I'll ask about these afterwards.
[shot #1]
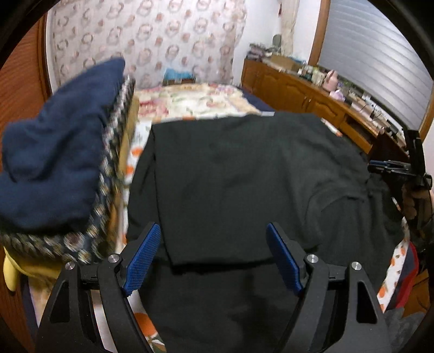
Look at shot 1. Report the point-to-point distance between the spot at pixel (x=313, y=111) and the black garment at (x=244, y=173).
The segment joining the spot at pixel (x=313, y=111) and the black garment at (x=244, y=173) has a length of 140.0 cm.
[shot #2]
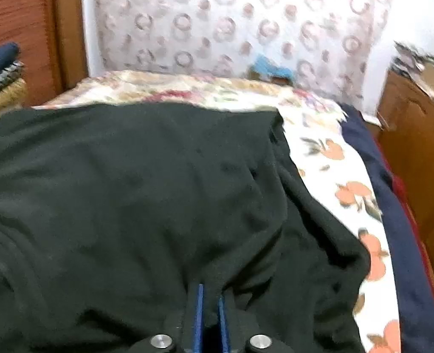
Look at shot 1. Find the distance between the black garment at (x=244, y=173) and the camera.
The range from the camera to the black garment at (x=244, y=173) is 21.4 cm.
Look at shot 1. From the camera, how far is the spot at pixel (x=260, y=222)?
From where the picture was taken, the spot at pixel (x=260, y=222) is about 17.4 cm away.
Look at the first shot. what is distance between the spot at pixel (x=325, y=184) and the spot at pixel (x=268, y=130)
The distance from the spot at pixel (x=325, y=184) to the spot at pixel (x=268, y=130) is 14.9 cm.
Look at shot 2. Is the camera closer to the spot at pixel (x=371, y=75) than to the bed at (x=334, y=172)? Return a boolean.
False
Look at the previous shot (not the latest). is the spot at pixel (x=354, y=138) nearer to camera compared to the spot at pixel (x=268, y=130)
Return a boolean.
False
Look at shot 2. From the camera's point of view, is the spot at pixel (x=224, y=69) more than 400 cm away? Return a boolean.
False
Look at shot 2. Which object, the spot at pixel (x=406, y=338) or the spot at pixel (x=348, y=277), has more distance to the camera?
Between the spot at pixel (x=348, y=277) and the spot at pixel (x=406, y=338), the one that lies farther from the camera is the spot at pixel (x=406, y=338).
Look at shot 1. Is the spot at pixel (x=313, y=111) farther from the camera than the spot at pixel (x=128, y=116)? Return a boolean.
True
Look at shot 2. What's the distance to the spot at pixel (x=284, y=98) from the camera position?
From the lens, the spot at pixel (x=284, y=98) is about 117.9 cm away.
